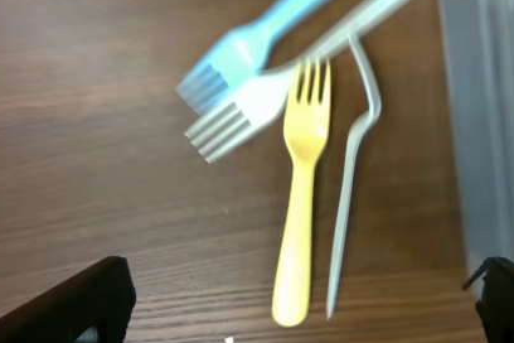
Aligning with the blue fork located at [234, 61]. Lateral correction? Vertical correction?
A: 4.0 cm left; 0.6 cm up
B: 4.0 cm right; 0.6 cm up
A
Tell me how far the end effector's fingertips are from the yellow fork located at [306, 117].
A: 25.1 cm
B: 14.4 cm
B
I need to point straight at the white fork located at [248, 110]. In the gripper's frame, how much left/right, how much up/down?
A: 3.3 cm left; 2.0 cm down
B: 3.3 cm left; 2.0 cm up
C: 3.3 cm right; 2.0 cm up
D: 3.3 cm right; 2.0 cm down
A
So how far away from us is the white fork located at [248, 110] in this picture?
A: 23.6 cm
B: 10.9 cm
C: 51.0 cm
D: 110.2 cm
A
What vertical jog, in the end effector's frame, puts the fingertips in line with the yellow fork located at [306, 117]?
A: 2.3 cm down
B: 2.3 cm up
A
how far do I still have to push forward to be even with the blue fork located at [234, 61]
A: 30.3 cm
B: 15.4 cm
B
